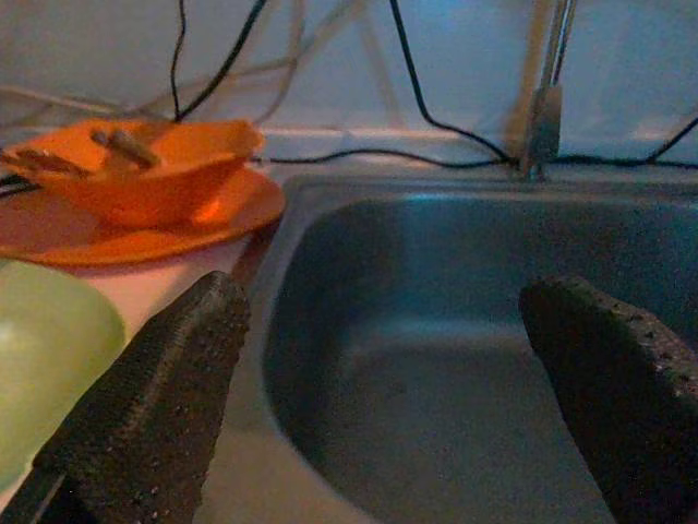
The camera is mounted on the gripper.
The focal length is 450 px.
| point-to-point distance the spot at <640, 353>–the spot at <419, 165> (millimeters) | 439 |
| the spot at <616, 420> range from camera (millimeters) | 70 |
| distance between the spot at <652, 44> and the spot at <176, 206> (millimeters) | 484 |
